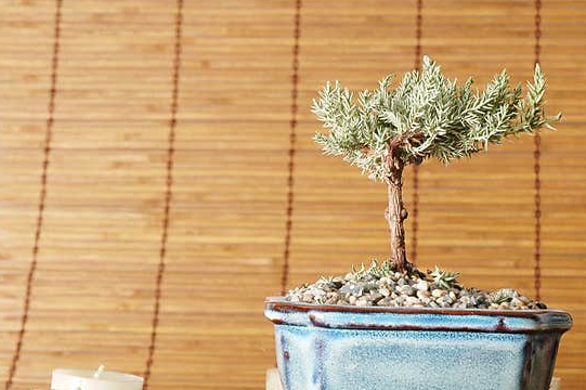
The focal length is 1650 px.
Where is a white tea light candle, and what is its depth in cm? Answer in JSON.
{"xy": [100, 384], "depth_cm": 67.7}
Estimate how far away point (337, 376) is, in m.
0.608
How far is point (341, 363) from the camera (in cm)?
60.5
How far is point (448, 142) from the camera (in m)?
0.646
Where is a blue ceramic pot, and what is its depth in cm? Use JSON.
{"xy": [416, 363], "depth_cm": 60.4}
